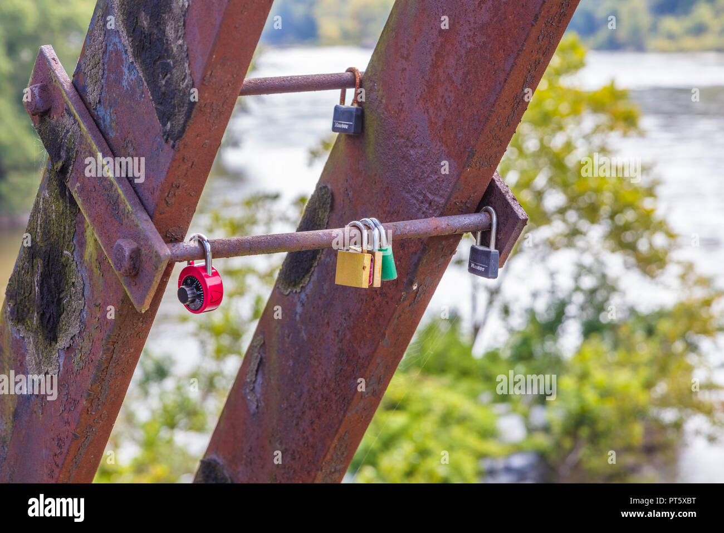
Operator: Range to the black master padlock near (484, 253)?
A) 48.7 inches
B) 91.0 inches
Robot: A
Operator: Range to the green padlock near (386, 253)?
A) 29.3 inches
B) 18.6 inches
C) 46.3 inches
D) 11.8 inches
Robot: C
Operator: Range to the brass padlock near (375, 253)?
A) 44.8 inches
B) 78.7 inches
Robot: A
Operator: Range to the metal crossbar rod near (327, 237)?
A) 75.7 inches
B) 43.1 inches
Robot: B
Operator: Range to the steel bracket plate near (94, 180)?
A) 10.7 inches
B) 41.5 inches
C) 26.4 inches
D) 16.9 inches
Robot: B
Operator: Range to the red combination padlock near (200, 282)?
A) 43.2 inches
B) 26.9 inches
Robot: A
